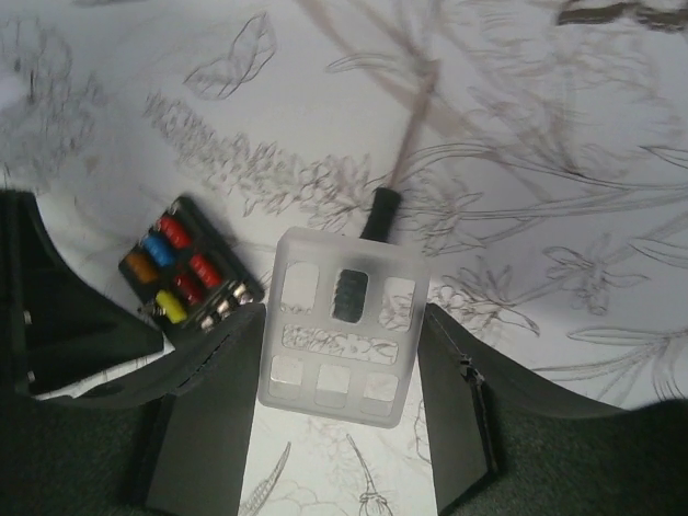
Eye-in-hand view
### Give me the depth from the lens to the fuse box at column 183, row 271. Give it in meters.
0.247 meters

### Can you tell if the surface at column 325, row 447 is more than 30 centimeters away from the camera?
no

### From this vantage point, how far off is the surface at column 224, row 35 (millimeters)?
269 millimeters

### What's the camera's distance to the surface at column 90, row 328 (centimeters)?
22.8 centimeters

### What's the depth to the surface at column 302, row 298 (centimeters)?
14.7 centimeters

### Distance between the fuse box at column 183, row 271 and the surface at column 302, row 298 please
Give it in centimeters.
12.7 centimeters

